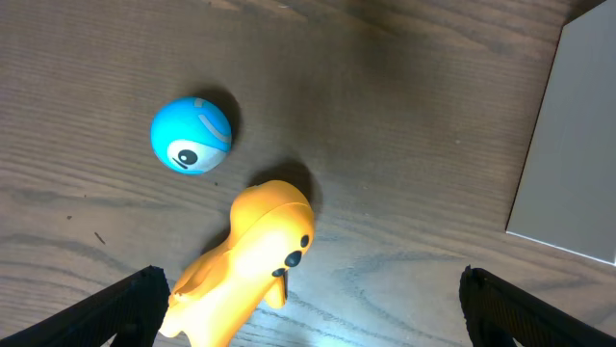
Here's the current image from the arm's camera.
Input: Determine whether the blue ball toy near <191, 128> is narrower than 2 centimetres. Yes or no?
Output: No.
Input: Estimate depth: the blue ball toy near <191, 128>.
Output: About 21.8 centimetres.
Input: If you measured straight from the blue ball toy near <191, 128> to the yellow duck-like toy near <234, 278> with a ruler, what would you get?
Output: About 10.7 centimetres.
